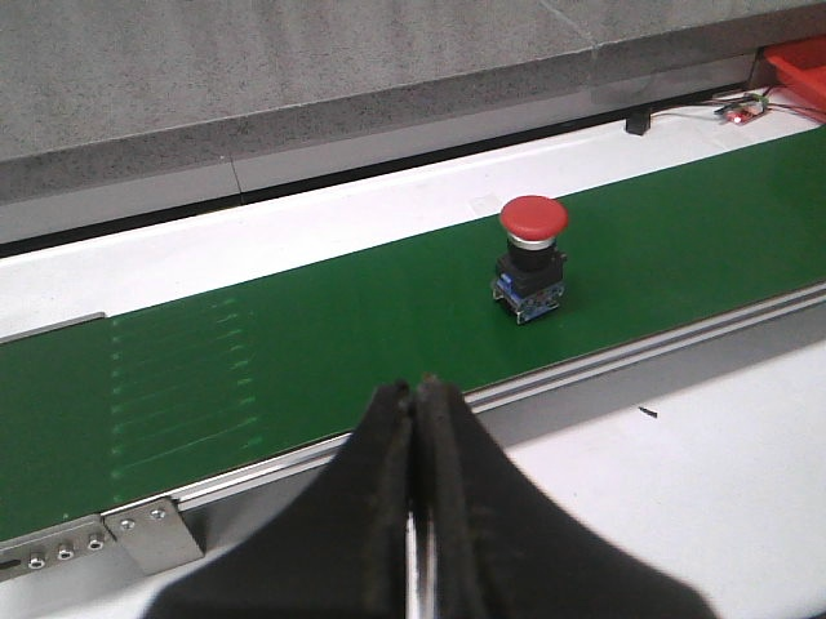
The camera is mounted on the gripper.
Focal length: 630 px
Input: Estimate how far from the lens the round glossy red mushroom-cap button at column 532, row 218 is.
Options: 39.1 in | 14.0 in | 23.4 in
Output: 14.0 in
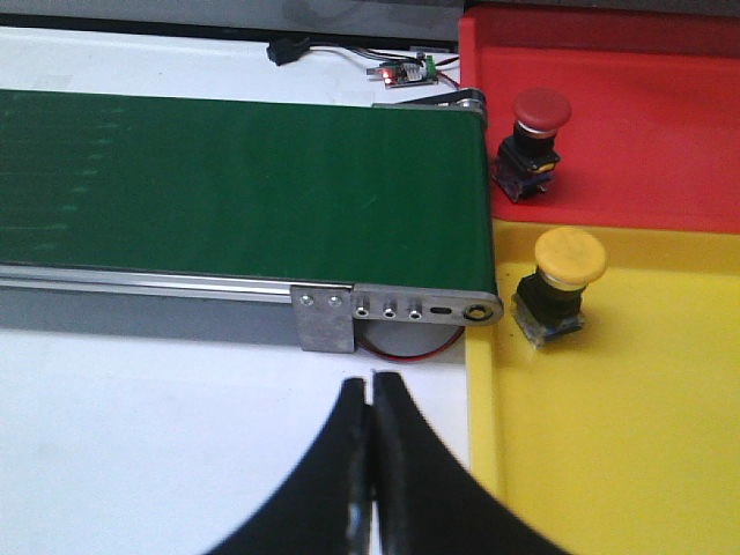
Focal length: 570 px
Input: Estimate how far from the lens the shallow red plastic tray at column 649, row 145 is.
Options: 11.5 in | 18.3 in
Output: 18.3 in
